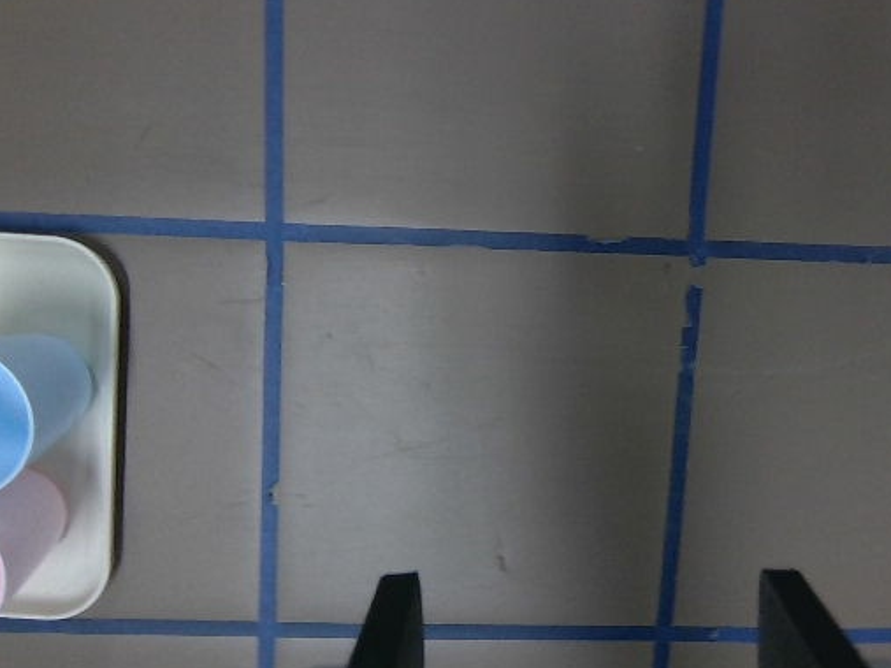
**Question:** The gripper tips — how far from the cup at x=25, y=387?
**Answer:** 33.3 centimeters

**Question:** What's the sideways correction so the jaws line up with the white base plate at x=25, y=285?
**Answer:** Left 28.9 centimeters

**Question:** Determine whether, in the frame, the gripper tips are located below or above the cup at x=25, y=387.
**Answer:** Below

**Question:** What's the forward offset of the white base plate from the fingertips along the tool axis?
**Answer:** 29.1 centimeters

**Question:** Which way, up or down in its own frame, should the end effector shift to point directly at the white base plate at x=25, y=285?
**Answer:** Up

